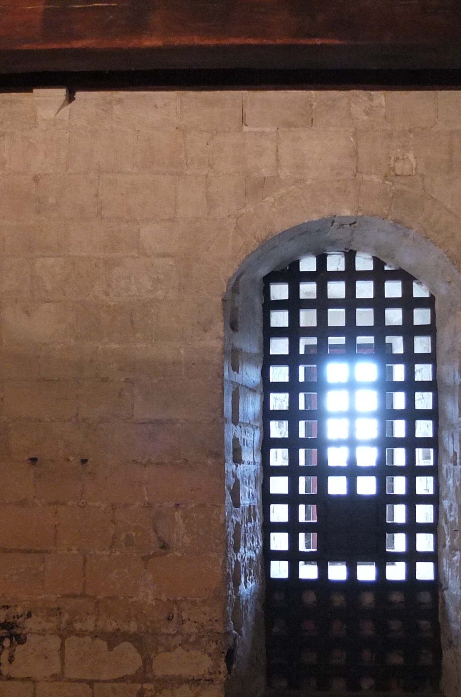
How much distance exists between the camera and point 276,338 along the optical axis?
4562 millimetres

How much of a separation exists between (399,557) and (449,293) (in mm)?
1619

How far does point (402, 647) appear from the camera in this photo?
4.06 meters

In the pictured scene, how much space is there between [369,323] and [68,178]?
2002 mm

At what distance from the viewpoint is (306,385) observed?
4463mm

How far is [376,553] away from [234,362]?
1.47m

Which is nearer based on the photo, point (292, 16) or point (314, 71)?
point (292, 16)

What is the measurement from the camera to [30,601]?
12.0 ft

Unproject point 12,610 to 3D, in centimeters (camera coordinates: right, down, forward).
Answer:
(-118, 141, 367)

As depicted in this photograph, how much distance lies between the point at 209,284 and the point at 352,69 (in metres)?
1.43

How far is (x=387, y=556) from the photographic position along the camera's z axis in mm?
4198

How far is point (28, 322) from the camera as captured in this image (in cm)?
395

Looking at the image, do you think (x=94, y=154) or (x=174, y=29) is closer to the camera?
(x=174, y=29)

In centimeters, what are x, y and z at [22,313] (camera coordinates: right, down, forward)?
(-115, -18, 396)

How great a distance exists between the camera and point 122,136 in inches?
162

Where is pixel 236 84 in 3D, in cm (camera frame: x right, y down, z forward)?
(3, -144, 413)

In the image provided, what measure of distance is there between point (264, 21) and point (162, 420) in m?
1.96

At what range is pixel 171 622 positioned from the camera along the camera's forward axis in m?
3.58

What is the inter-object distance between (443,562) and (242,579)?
124cm

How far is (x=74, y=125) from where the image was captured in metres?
4.15
